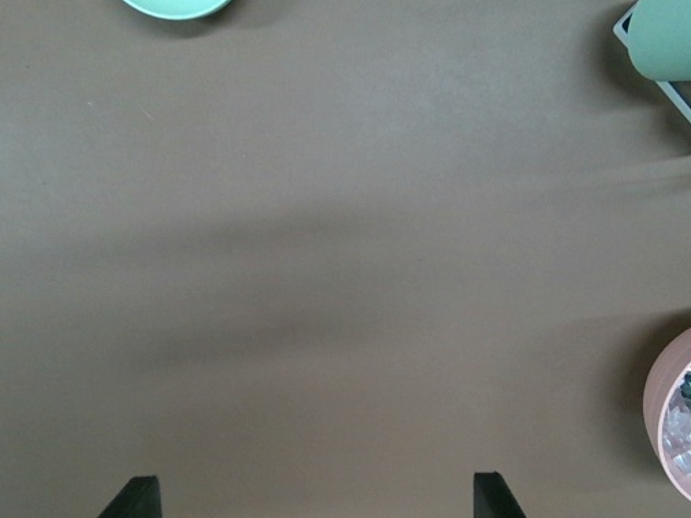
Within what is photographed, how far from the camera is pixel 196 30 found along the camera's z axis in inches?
19.32

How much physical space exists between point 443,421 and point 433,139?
29.2 cm

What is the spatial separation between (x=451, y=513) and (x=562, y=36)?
0.501 metres

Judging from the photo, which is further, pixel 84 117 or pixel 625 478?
pixel 625 478

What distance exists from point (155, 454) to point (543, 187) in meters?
0.496

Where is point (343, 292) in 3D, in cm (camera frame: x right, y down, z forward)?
(-0.2, 3.4, 53.3)

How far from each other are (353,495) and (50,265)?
1.326 ft

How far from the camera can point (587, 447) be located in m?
0.556

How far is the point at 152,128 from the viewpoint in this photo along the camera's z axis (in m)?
0.509

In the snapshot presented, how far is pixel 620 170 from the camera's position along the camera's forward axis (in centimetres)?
49.9

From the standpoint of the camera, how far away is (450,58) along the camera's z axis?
486 millimetres

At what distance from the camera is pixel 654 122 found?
0.489m

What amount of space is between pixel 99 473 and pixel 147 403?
10.9cm

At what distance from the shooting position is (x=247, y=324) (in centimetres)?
54.4

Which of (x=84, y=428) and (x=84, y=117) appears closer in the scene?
(x=84, y=117)

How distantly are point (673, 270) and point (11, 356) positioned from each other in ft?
2.259

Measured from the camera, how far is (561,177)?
1.647ft

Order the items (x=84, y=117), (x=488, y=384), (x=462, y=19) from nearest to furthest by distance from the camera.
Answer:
(x=462, y=19), (x=84, y=117), (x=488, y=384)

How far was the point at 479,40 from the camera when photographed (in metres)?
0.482

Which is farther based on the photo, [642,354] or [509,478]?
[509,478]

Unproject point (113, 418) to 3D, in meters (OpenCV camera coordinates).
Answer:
(-0.254, 0.175, 0.572)

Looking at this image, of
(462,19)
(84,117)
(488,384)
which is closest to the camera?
(462,19)

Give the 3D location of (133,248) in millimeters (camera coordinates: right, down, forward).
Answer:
(-211, -10, 533)
